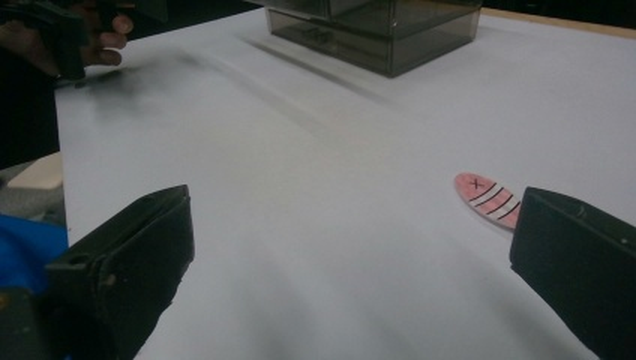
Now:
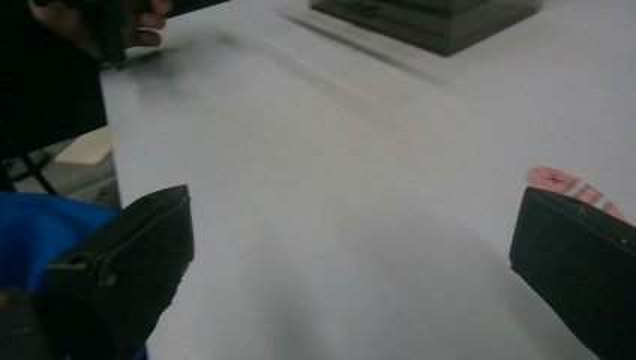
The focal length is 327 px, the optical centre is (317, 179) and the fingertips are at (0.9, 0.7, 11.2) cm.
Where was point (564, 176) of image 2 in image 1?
[483, 181]
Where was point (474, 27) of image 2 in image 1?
[415, 52]
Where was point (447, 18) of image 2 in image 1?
[389, 44]
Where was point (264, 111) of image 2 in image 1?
[220, 127]
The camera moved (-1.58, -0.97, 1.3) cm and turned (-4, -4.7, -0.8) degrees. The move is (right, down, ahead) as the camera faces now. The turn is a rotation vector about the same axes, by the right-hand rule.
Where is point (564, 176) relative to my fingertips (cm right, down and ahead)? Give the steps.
Match in image 1: (483, 181)
Lens distortion: small
Without the rotation = (483, 181) rotated by (4, 4.7, 0.8) degrees = (519, 160)
Disparity in x = 519 - 564 = -45 px
Pixels from centre = 519 - 317 = 202 px
Depth = (focal length × move right - pixels from centre × move ahead) / disparity = (327 × (-1.58) - 202 × 1.3) / (-45) = (-516.66 - 262.6) / (-45) = -779.26 / (-45) = 17.3 cm
Right of the camera = (x - centre x) × depth / focal length = (564 - 317) × 17.3 / 327 = 13.1 cm
Down from the camera = (y - centre y) × depth / focal length = (176 - 179) × 17.3 / 327 = -0.2 cm
Offset = (right, down, depth) - fingertips = (13.1, -0.2, 17.3) - (0.9, 0.7, 11.2) = (12.2, -0.9, 6.1) cm
If I closed now, would that point be between the fingertips? no
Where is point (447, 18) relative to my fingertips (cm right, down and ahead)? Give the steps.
Match in image 1: (389, 44)
Lens distortion: small
Without the rotation = (389, 44) rotated by (4, 4.7, 0.8) degrees = (423, 14)
Disparity in x = 423 - 447 = -24 px
Pixels from centre = 423 - 317 = 106 px
Depth = (focal length × move right - pixels from centre × move ahead) / disparity = (327 × (-1.58) - 106 × 1.3) / (-24) = (-516.66 - 137.8) / (-24) = -654.46 / (-24) = 27.3 cm
Right of the camera ≈ 11.0 cm
Down from the camera ≈ -13.6 cm
Offset = (right, down, depth) - fingertips = (11.0, -13.6, 27.3) - (0.9, 0.7, 11.2) = (10.1, -14.3, 16.1) cm
If I closed now, would that point be between the fingertips? no
